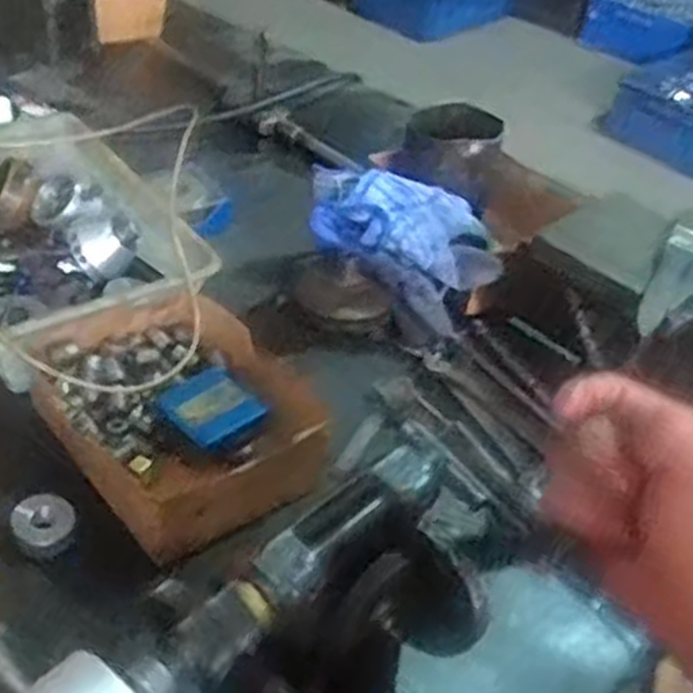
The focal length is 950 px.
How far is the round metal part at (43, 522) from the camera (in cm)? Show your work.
Opposite edges: (8, 522), (76, 522)
Actual size ≈ 3.9 cm
Size in the image = 76 - 8 = 68 px
Depth = focal length × actual size / size in the image = 950 × 3.9 / 68 = 54.5 cm
